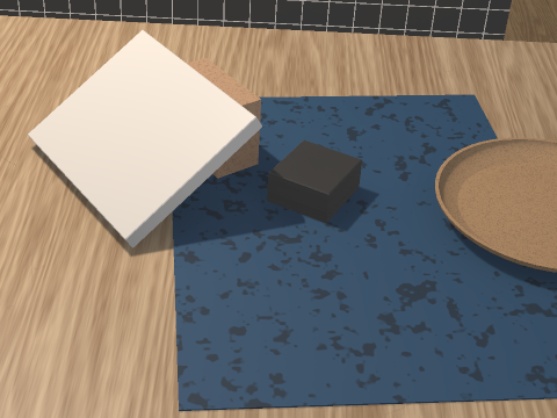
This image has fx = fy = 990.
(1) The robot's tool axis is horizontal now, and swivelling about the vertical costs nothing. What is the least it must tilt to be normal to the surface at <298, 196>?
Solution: Around 0 degrees
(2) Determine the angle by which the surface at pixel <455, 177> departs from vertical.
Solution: Around 62 degrees
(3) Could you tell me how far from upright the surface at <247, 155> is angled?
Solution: Around 0 degrees
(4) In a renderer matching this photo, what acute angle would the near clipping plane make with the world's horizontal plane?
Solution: Around 54 degrees
